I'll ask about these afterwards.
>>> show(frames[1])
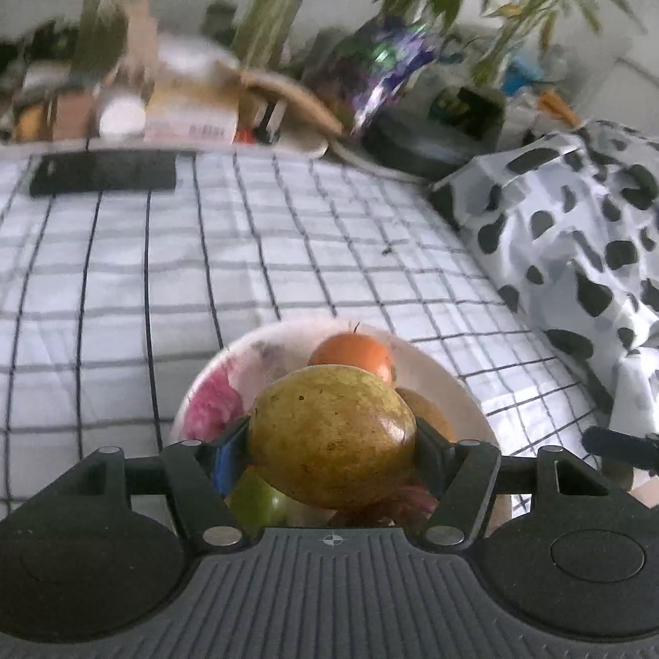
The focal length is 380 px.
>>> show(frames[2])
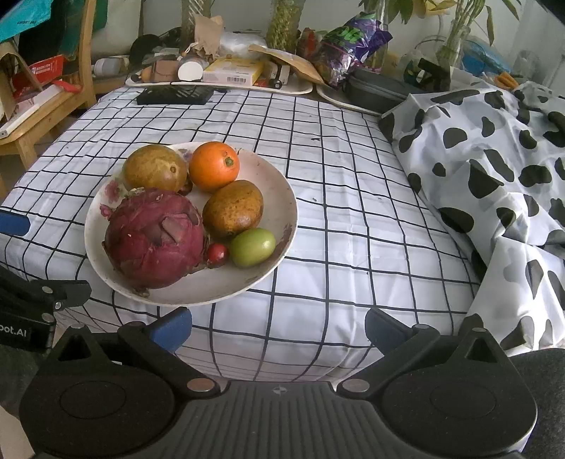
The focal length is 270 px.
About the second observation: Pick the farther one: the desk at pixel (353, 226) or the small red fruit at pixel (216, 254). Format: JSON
{"value": "desk"}

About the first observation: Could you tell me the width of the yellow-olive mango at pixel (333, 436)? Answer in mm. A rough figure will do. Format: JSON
{"value_mm": 56}

